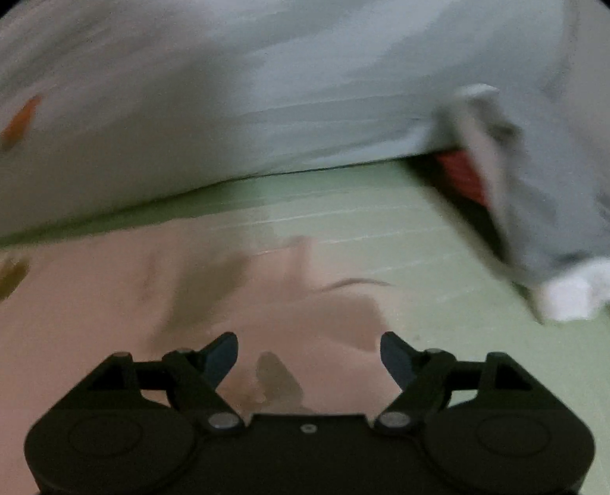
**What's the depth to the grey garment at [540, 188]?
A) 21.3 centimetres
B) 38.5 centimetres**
A

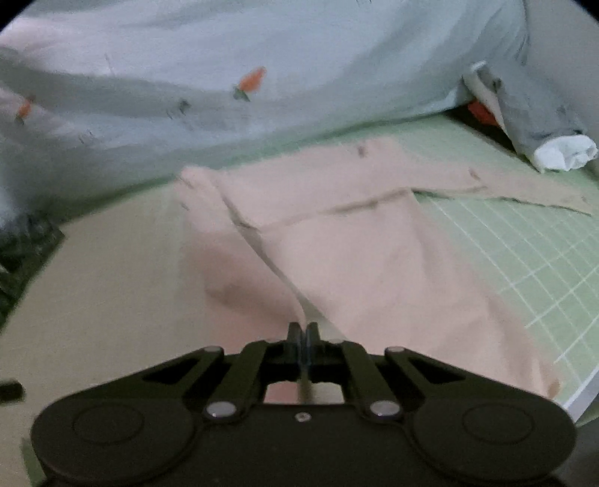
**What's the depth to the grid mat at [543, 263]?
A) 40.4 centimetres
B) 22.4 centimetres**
B

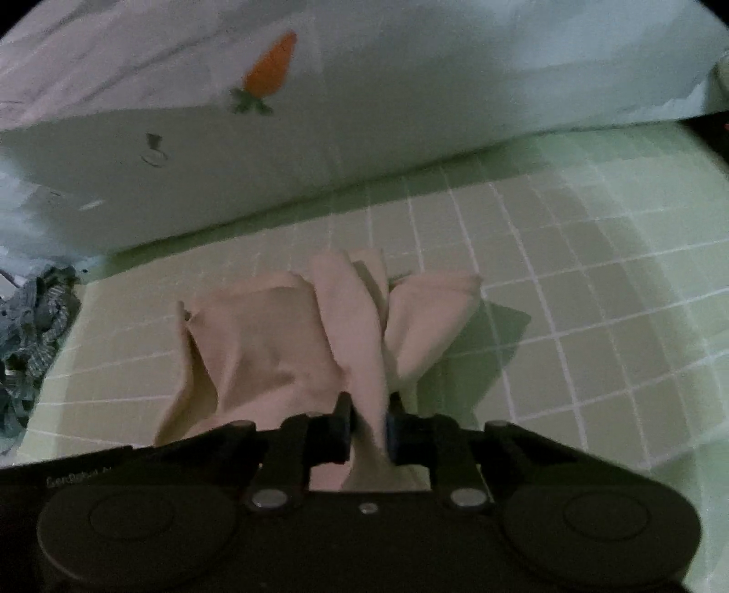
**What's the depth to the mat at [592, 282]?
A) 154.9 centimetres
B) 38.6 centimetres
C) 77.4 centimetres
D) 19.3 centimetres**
D

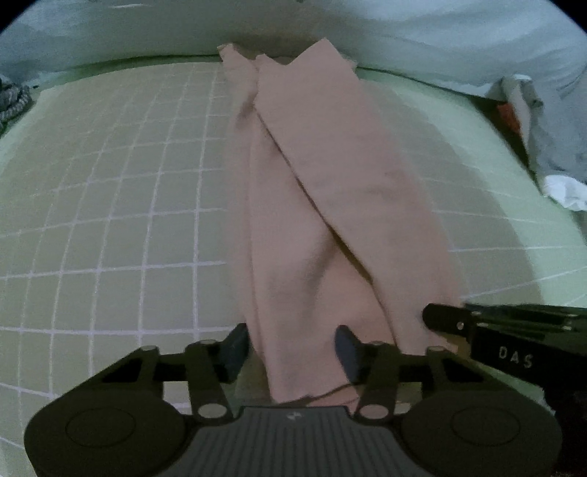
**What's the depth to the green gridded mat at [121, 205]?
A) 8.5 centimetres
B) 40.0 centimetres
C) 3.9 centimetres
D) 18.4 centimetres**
D

